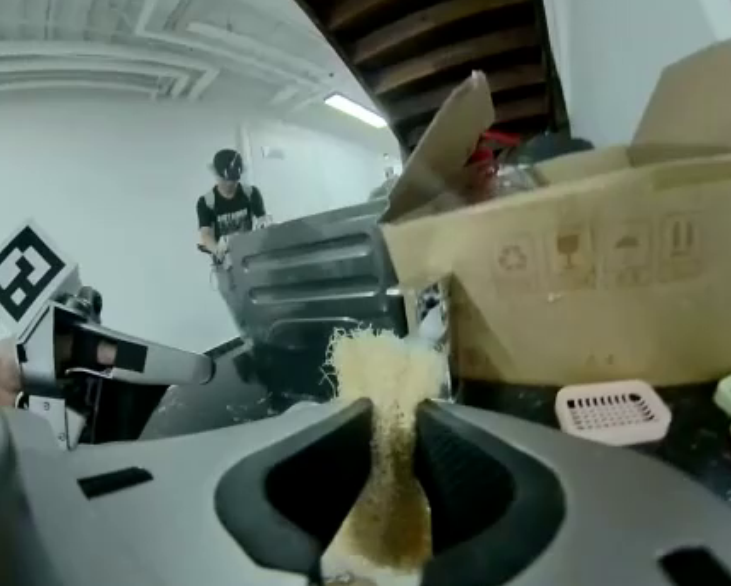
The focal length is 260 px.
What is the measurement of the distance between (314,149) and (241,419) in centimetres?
305.0

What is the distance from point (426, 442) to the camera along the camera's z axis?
9.3cm

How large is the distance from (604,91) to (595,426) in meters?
1.33

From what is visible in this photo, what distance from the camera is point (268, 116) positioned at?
227.4cm

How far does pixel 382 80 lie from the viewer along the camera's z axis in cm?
143.3

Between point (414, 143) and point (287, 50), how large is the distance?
1.32 m

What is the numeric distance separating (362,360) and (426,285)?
7.54 inches

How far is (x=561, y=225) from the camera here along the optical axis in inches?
8.16

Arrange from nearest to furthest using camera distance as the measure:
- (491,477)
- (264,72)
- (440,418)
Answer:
(491,477)
(440,418)
(264,72)

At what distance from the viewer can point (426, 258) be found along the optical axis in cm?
32.4

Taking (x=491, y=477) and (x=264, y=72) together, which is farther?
(x=264, y=72)

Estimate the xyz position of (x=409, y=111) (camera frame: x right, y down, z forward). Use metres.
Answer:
(0.298, -1.321, 1.608)

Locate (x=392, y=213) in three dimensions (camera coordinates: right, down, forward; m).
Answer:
(0.040, -0.119, 0.372)

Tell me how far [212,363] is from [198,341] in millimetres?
2031

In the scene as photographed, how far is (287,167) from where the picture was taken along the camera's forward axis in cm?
249.2

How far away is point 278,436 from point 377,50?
189.3 centimetres

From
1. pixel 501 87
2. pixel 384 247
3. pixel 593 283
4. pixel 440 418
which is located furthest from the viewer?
pixel 501 87

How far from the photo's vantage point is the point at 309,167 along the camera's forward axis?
8.841 ft

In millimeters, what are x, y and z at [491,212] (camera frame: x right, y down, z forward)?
(133, -86, 246)

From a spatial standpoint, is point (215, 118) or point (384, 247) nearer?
point (384, 247)

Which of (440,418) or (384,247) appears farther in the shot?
(384,247)

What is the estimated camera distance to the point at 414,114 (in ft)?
5.26

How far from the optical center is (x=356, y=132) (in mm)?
3092
